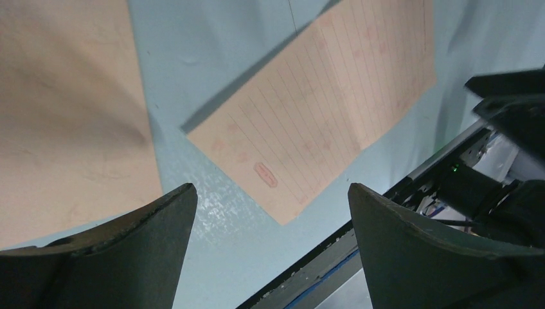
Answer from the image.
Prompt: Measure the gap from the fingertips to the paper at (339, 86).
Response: about 10.5 cm

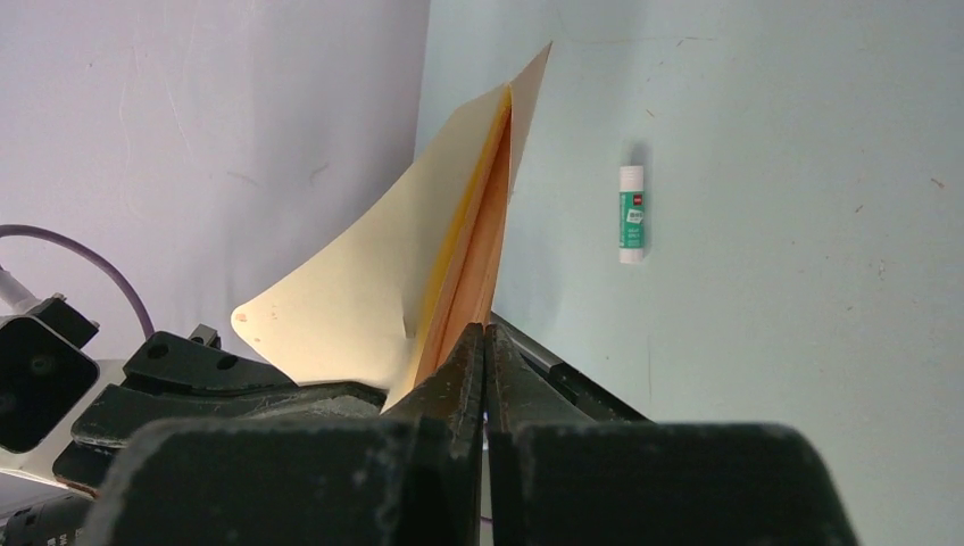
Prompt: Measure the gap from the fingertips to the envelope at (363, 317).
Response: about 3.8 cm

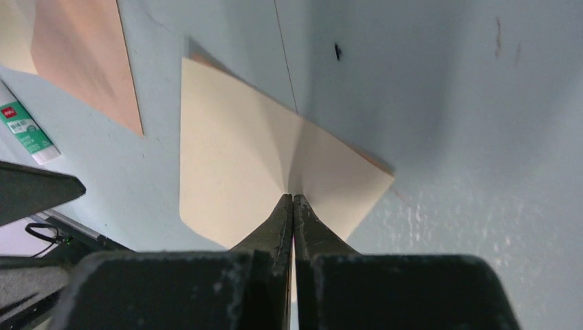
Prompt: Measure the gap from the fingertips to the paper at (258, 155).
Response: about 2.9 cm

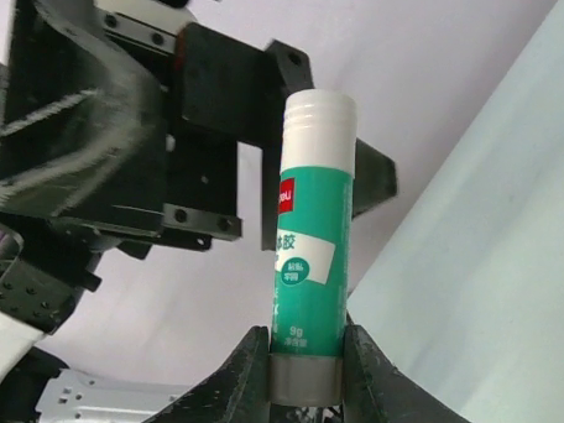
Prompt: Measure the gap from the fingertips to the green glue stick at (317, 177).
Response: about 4.4 cm

